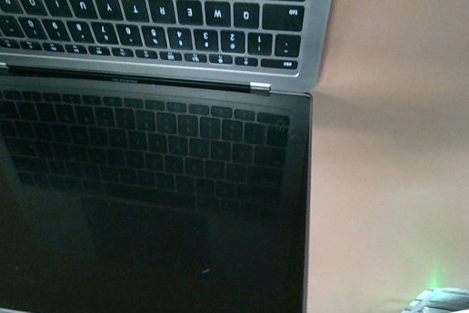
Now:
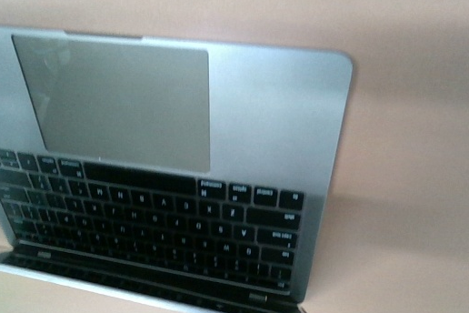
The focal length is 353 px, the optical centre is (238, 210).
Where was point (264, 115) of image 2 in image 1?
out of view
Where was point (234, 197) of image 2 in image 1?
out of view
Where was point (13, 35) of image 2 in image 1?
out of view
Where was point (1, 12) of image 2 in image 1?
out of view
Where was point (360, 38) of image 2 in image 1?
out of view
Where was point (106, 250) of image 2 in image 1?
[70, 45]
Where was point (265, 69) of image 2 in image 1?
out of view
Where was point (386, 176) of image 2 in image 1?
out of view
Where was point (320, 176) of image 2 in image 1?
out of view
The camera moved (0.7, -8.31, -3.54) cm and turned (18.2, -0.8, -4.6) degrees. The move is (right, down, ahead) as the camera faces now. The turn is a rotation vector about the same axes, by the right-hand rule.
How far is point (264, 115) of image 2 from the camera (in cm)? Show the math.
In image 1: out of view, so can't triangulate
Depth by eye ≈ 22.4 cm
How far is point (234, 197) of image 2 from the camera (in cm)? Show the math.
In image 1: out of view, so can't triangulate
Depth by eye ≈ 26.4 cm
